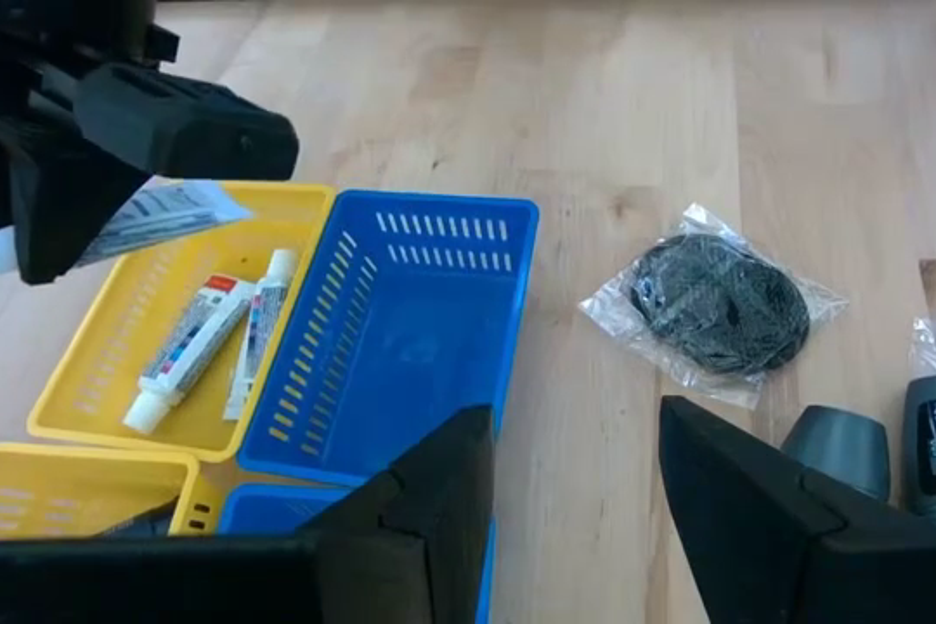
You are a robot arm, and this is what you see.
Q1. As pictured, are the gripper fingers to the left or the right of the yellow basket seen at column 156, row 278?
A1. right

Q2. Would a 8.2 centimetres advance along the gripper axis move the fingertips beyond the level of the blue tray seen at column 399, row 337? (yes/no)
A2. No.

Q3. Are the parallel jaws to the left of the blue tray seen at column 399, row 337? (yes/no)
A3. No.

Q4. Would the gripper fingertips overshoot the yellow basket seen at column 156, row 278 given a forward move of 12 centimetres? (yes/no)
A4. No.

